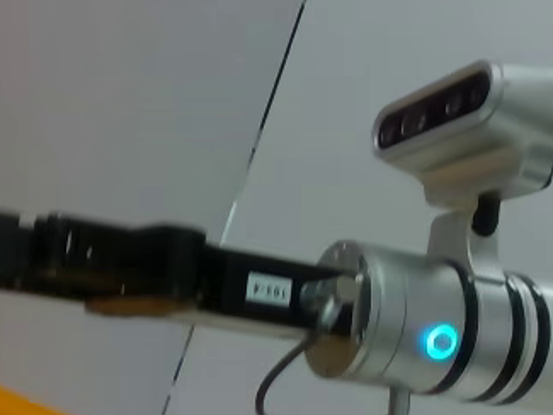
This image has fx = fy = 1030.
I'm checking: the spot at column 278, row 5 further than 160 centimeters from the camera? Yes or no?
no
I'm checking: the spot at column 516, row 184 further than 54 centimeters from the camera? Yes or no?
no
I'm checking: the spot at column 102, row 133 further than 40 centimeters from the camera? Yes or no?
yes
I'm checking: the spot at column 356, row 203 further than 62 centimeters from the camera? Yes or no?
yes
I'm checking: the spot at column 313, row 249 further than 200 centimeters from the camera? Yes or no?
no
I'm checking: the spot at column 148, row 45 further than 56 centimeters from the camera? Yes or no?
yes
